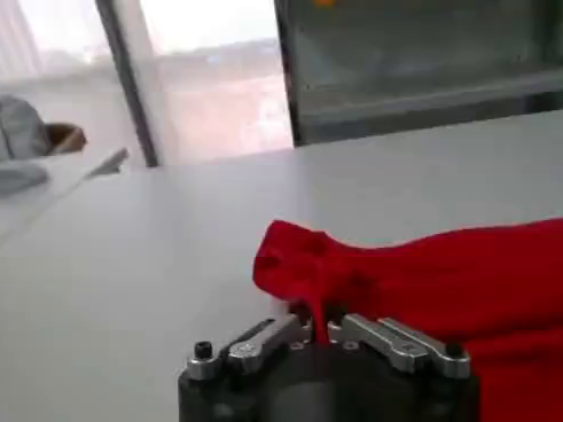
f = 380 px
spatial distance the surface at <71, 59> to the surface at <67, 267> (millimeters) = 1604
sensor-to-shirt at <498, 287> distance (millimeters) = 226
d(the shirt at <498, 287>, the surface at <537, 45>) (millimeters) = 1518
